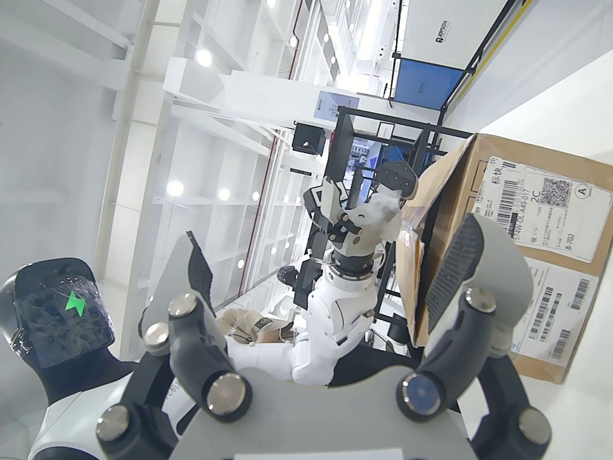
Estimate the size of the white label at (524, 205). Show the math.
Real size ~ 12.7 cm
Edge pixels: (478, 192), (603, 228)
Size in pixels = sqrt((603 - 478)**2 + (228 - 192)**2) = 130 px
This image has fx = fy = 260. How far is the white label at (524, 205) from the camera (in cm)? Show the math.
Distance from the camera = focal length * real size / size in pixels = 260 * 12.7 / 130 = 25.4 cm
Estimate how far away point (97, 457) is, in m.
0.32
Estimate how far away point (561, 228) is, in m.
0.25
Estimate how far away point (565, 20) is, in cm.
148.1
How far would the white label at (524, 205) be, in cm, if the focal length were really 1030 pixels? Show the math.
Distance from the camera = focal length * real size / size in pixels = 1030 * 12.7 / 130 = 100.6 cm
